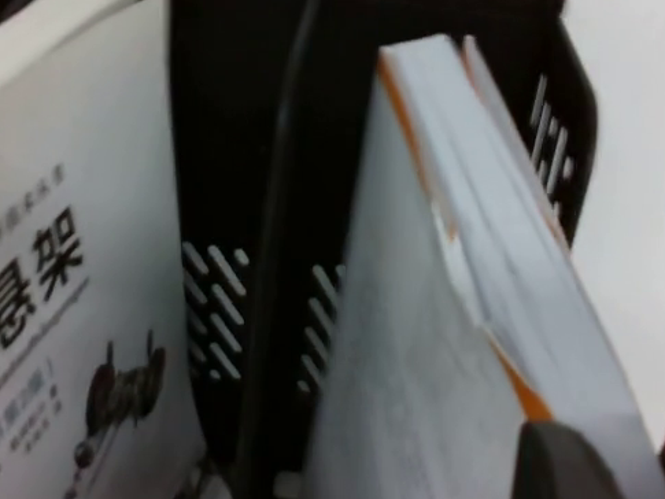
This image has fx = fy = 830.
which is deeper the point at (136, 158) or the point at (641, 141)
Reply in plain English.
Answer:
In terms of distance to the camera, between the point at (136, 158) and the point at (641, 141) the larger belongs to the point at (641, 141).
The point at (34, 439): less than 12 cm from camera?
Answer:
no
Is the point at (144, 50) at a shallower depth than the point at (566, 429)?
Answer:
no
What is the direct line distance between the point at (566, 429) and the point at (641, 141)? Reply in plain English.
Answer:
Between the point at (566, 429) and the point at (641, 141), the distance is 24.1 cm.
Please determine how far apart the point at (372, 73) and the point at (34, 439) are. Reply in plain English.
Answer:
Measured point to point, the point at (372, 73) and the point at (34, 439) are 16.9 cm apart.
Let me know the depth of the point at (620, 173). Reply in plain English.
Answer:
In camera coordinates, the point at (620, 173) has a depth of 33.6 cm.
What's the as-the-crow-flies distance from the point at (144, 50) to the point at (620, 173)? Reply in plain English.
Answer:
Measured point to point, the point at (144, 50) and the point at (620, 173) are 18.9 cm apart.
Depth reading at the point at (372, 73)? Reply in plain English.
Answer:
From the viewpoint of this photo, the point at (372, 73) is 30.4 cm away.
